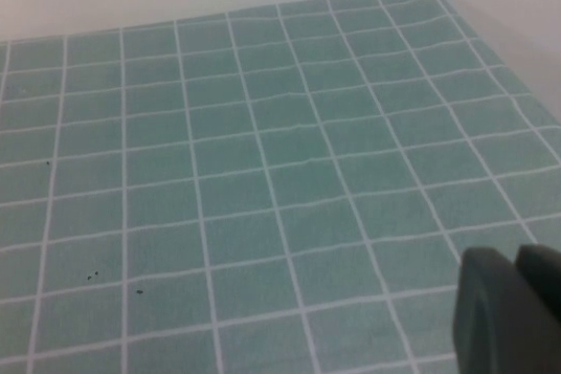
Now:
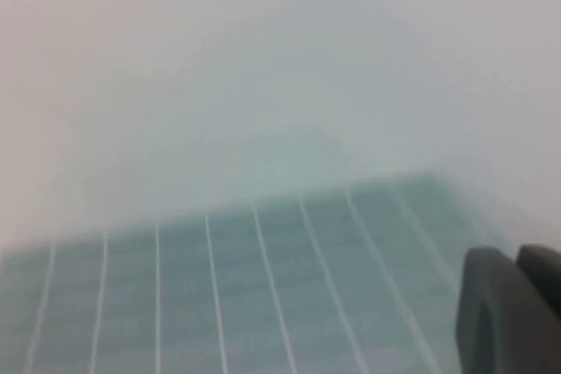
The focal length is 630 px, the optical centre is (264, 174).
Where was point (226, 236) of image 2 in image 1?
[197, 40]
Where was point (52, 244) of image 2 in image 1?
[7, 42]
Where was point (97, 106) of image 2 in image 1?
out of view
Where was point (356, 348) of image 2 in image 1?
[330, 154]
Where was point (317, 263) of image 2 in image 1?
[294, 70]
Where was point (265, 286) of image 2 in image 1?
[238, 92]
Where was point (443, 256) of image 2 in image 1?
[426, 65]
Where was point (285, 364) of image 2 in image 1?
[257, 167]
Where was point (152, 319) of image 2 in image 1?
[118, 121]
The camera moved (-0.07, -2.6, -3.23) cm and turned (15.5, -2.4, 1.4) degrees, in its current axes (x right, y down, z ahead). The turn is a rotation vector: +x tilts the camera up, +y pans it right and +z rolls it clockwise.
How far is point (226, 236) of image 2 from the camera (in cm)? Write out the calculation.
In image 1: (197, 40)
Lens distortion: small
Without the rotation = (197, 40) rotated by (-15.5, 2.4, -1.4) degrees = (224, 214)
Disparity in y = 214 - 236 = -22 px
Pixels from centre = 214 - 174 = 40 px
Depth = (focal length * move down - pixels from centre * move ahead) / disparity = (630 * (-2.6) - 40 * (-3.23)) / (-22) = (-1638 - (-129.2)) / (-22) = -1508.8 / (-22) = 68.6 cm
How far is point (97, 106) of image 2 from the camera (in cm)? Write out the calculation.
In image 1: out of view, so can't triangulate
Estimated depth ~ 60.7 cm
